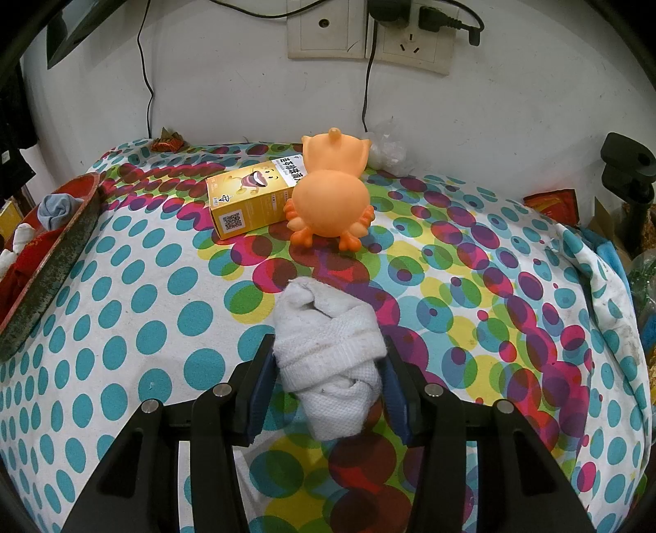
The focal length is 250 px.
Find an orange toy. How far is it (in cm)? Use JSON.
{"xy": [329, 202], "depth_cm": 14.4}
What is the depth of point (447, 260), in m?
0.166
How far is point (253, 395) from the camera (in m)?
0.075
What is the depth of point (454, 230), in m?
0.187
